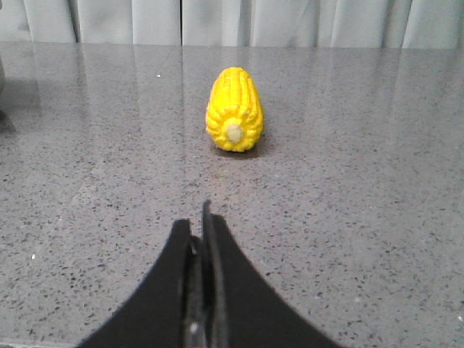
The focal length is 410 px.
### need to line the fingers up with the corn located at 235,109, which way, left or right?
right

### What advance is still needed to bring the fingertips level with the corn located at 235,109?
about 8.9 inches

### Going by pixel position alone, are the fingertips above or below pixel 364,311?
above

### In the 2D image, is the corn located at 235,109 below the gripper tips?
no

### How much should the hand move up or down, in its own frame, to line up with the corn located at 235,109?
1.1 inches down

